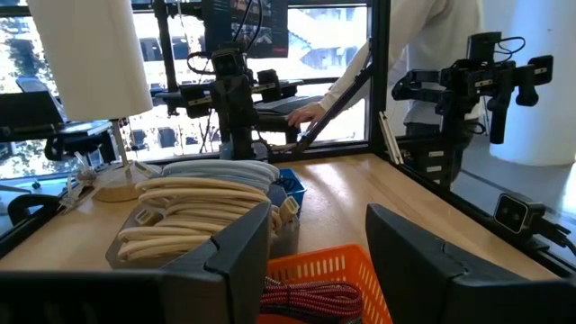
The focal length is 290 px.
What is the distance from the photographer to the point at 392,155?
28.29 inches

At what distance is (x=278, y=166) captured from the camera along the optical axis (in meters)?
0.745

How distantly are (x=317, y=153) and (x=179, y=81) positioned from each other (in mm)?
917

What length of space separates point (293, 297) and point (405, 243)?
20.5 cm

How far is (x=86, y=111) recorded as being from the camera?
52.8 cm

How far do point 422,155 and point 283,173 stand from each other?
0.481 m

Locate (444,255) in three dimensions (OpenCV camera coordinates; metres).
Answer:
(0.035, 0.021, 0.067)

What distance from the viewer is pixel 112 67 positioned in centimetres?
52.0

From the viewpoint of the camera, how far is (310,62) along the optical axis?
323.3cm

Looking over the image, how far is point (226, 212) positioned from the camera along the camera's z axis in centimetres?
28.7

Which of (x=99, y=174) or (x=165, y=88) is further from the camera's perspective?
(x=165, y=88)

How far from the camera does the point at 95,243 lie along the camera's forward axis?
0.445 meters

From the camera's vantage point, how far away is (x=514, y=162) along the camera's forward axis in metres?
3.020

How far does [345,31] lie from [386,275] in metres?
3.434

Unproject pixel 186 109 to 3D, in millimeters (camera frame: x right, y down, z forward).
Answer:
(-202, -107, 563)

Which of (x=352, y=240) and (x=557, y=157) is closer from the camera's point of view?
(x=352, y=240)

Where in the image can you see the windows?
(325, 54)

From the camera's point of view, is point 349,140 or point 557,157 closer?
point 349,140
